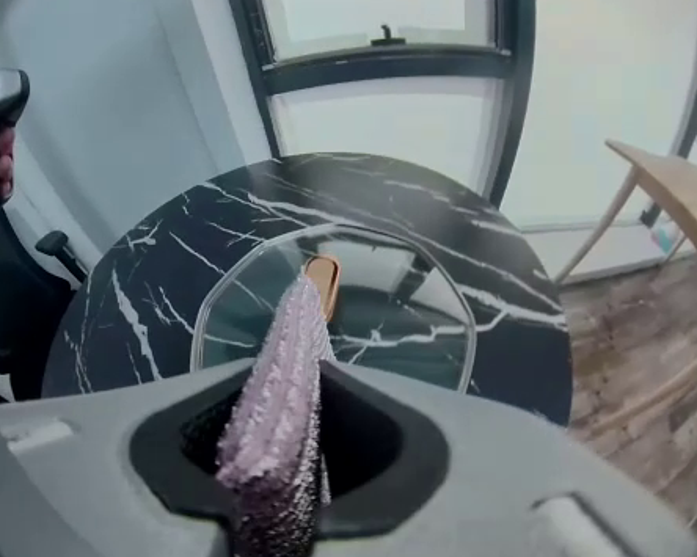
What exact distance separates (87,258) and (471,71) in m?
1.509

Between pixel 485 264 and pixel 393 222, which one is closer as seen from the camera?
pixel 485 264

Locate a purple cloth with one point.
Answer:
(280,404)

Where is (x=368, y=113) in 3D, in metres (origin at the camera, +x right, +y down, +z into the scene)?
(0.097, -0.604, 0.761)

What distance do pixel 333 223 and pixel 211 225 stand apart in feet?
0.771

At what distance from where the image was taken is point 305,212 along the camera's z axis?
0.387 metres

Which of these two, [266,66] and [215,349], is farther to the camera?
[266,66]

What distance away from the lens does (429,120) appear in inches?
31.11

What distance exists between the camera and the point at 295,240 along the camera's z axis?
1.130 feet

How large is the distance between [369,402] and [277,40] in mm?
970

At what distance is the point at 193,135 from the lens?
0.457 metres

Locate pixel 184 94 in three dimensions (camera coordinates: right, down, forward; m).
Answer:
(-0.378, -0.437, 0.371)

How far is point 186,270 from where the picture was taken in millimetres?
317

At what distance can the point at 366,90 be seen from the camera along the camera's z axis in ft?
2.257

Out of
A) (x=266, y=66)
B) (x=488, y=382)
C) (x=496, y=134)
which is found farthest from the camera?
(x=496, y=134)

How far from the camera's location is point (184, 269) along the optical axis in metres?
0.318

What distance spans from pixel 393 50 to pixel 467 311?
2.608 ft

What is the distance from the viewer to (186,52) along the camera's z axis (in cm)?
29.4
